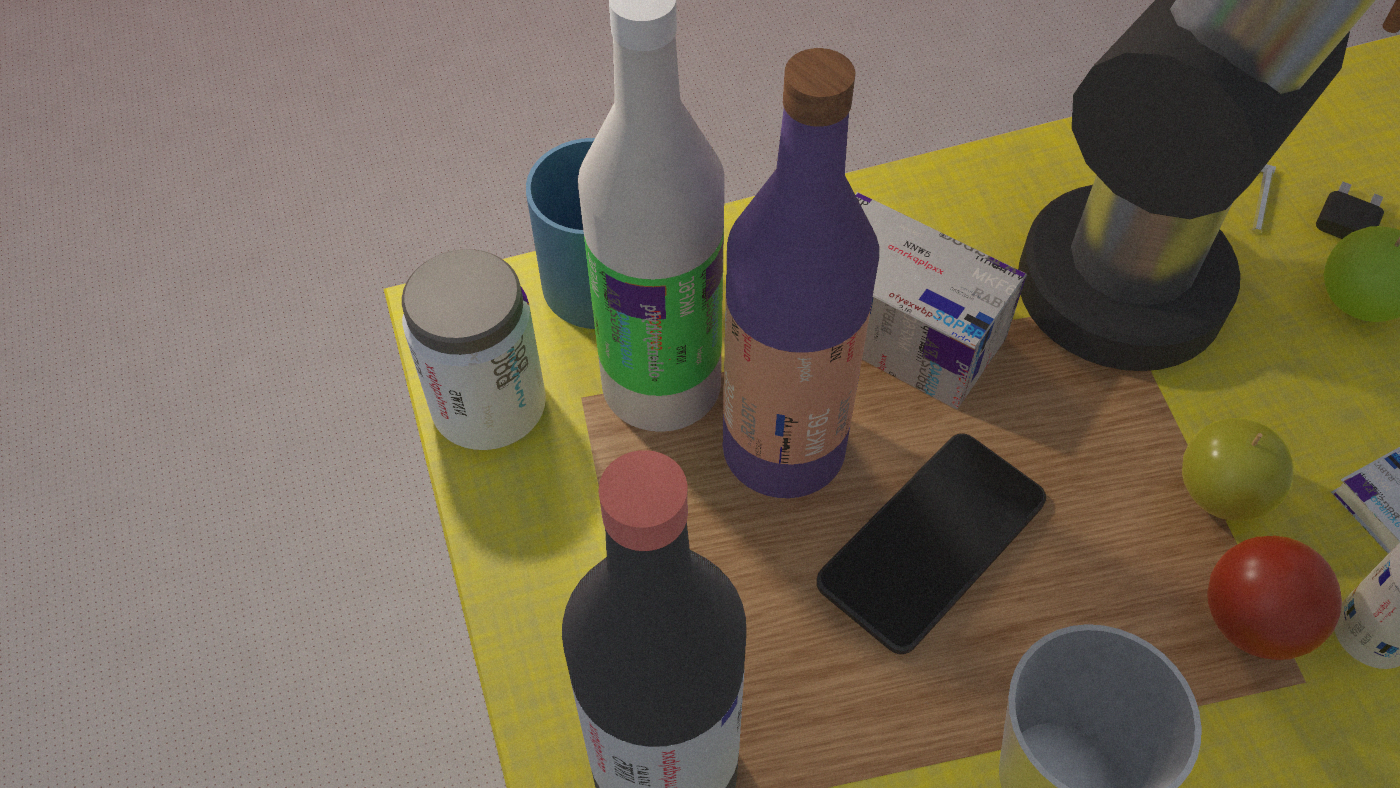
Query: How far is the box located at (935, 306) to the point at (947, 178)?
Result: 183 millimeters.
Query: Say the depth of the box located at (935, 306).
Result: 776 millimeters.
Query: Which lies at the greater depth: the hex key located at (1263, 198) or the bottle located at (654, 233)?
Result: The hex key.
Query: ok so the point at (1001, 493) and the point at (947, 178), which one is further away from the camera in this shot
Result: The point at (947, 178).
